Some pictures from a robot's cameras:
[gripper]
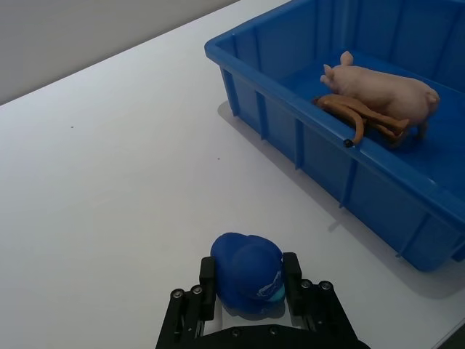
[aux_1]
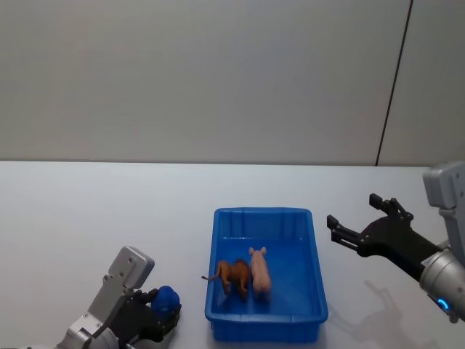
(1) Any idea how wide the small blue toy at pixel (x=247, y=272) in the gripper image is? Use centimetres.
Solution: approximately 3.8 cm
